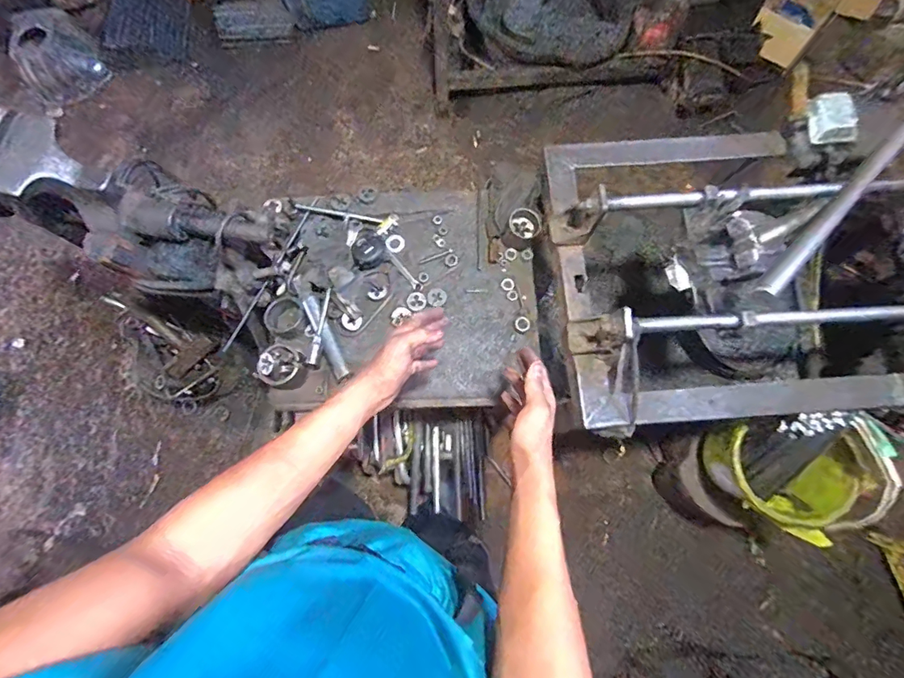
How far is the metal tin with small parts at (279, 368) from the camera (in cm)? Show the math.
Opposite edges: (256, 365), (303, 365)
Physical span ≈ 8.2 cm
Span in the image = 303 − 256 = 47 px
Focal length ≈ 450 px
Distance = focal length × physical span / span in the image = 450 × 8.2 / 47 = 78.5 cm
